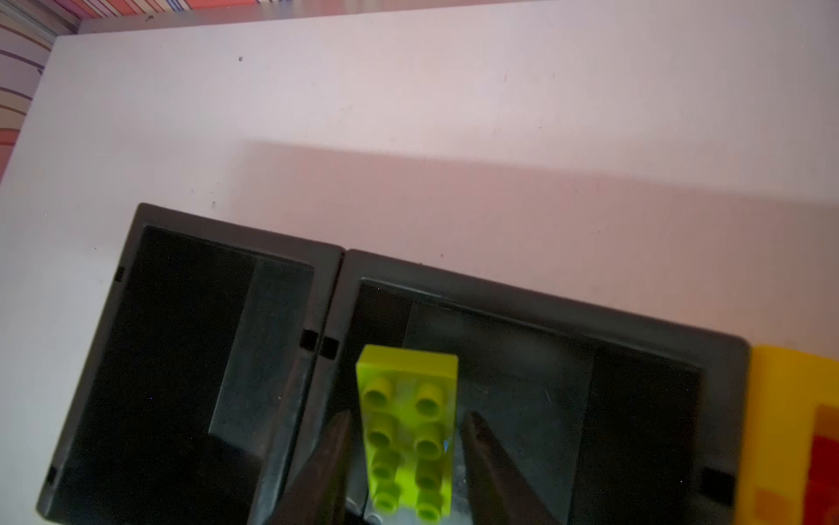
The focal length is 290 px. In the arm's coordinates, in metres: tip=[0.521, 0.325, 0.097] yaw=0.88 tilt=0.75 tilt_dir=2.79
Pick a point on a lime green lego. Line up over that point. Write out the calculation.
Lime green lego: at (406, 379)
Where the gripper would land: (399, 428)
Offset right in the image ≈ 0.004 m
Offset up in the image ≈ 0.015 m
Image right, in the arm's axes = (cos(yaw), sin(yaw)) = (cos(0.88), sin(0.88)) = (0.637, 0.771)
Image up, in the arm's axes = (-sin(yaw), cos(yaw)) = (-0.771, 0.637)
Move = offset right · image right + offset up · image up = 0.004 · (0.637, 0.771) + 0.015 · (-0.771, 0.637) = (-0.009, 0.013) m
New position = tip + move = (0.521, 0.325) + (-0.009, 0.013) = (0.512, 0.338) m
Distance to move = √((-0.009)² + 0.013²) = 0.016 m
Already lined up (within 0.02 m)? 0.016 < 0.02, so yes
